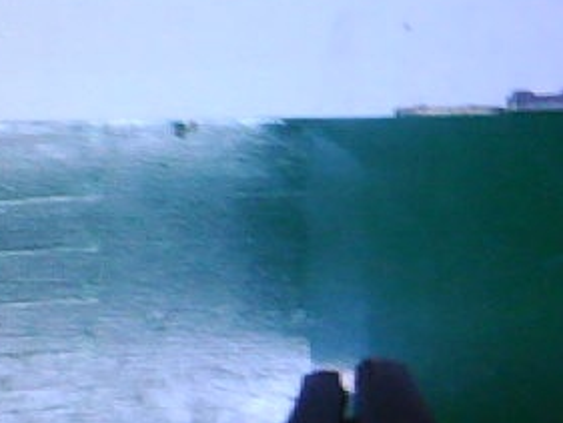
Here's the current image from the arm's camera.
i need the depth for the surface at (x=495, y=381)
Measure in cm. 27.1 centimetres
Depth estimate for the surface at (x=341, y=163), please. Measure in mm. 287 millimetres
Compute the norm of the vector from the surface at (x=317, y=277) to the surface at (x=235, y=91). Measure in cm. 11.1 centimetres
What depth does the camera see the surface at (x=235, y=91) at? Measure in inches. 14.5 inches
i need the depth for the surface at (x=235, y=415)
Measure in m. 0.276 metres
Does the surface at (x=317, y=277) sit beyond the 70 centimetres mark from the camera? No
